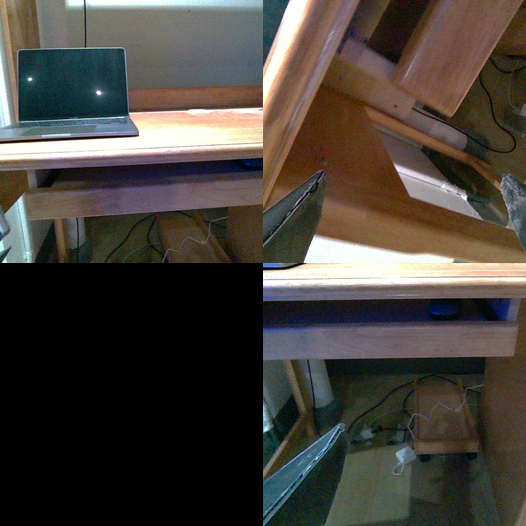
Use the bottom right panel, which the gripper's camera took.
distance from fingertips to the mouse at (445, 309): 29.2 centimetres.
